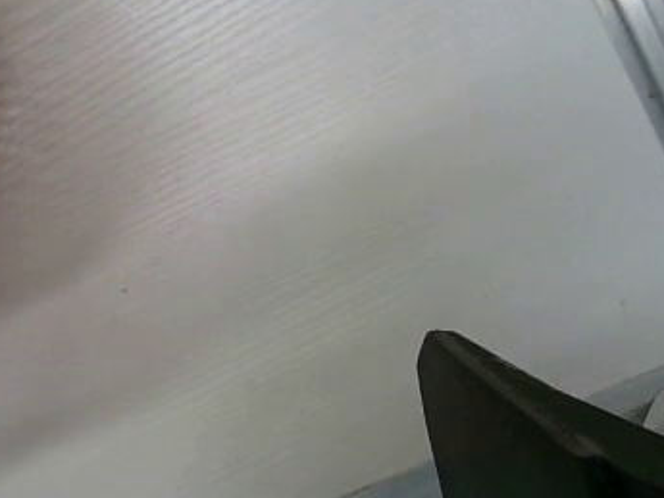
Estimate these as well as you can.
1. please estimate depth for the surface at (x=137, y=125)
The surface at (x=137, y=125) appears at a camera distance of 34 centimetres.
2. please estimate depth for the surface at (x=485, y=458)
The surface at (x=485, y=458) appears at a camera distance of 12 centimetres.
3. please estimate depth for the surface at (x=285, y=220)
The surface at (x=285, y=220) appears at a camera distance of 35 centimetres.
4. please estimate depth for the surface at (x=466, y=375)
The surface at (x=466, y=375) appears at a camera distance of 12 centimetres.
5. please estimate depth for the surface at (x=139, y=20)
The surface at (x=139, y=20) appears at a camera distance of 34 centimetres.
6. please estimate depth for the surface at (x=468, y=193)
The surface at (x=468, y=193) appears at a camera distance of 35 centimetres.
